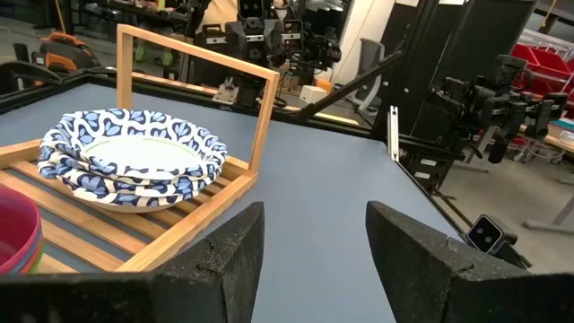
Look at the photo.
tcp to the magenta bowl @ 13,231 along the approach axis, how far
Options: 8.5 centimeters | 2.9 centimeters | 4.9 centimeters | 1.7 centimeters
8.5 centimeters
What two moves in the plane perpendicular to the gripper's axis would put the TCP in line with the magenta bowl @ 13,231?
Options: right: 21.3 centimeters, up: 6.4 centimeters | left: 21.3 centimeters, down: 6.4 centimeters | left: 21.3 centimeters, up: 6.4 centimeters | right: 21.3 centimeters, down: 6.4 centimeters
left: 21.3 centimeters, down: 6.4 centimeters
